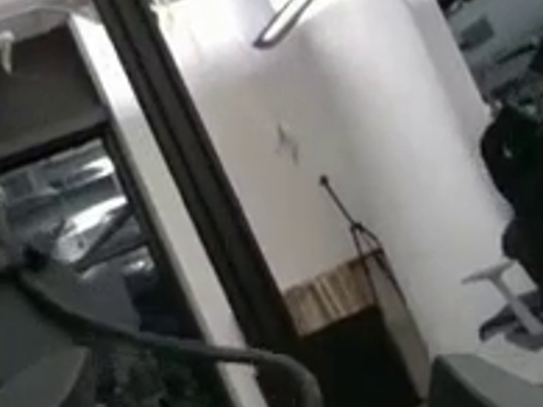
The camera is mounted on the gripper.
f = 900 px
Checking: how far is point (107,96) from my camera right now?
544.3 cm
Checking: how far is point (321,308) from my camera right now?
522.0 cm
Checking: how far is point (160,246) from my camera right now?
524.8 cm
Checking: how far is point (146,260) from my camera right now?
527.6 cm
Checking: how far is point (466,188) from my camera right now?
488.1 cm
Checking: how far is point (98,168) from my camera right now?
533.6 cm
